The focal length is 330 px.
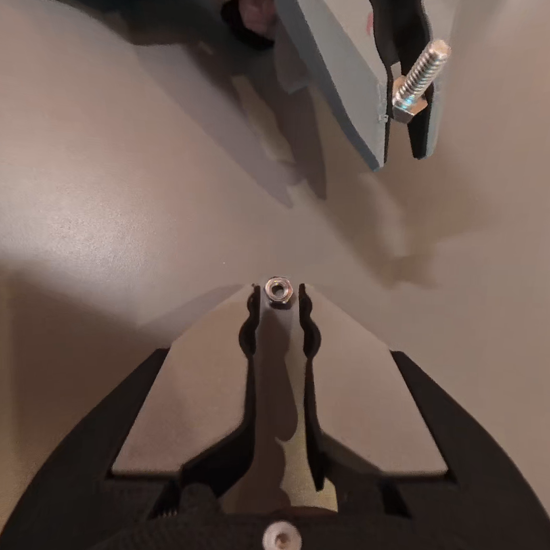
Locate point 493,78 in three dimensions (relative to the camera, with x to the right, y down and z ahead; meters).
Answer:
(0.152, -0.134, 0.245)

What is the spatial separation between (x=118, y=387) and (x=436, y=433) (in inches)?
2.99

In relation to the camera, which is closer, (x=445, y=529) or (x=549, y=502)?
(x=445, y=529)

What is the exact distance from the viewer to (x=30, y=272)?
0.158 metres

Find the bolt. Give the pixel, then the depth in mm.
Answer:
[417,73], 110 mm

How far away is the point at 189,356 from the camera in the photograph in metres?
0.090

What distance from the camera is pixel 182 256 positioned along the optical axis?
0.560ft

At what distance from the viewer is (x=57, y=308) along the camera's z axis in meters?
0.154

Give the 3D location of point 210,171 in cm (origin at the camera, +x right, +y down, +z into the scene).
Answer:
(-3.6, -5.5, 19.0)

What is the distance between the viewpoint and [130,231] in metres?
0.172

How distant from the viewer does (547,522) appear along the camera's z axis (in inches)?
1.95

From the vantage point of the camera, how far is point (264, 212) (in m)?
0.186

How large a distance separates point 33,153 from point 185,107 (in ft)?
0.271

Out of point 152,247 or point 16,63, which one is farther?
point 16,63

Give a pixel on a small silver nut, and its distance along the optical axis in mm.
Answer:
[279,292], 170 mm

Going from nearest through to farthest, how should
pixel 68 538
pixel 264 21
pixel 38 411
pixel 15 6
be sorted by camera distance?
pixel 68 538 → pixel 38 411 → pixel 264 21 → pixel 15 6

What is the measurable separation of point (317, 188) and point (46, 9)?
185mm

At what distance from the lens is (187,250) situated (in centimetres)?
17.2

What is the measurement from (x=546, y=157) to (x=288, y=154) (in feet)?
0.579
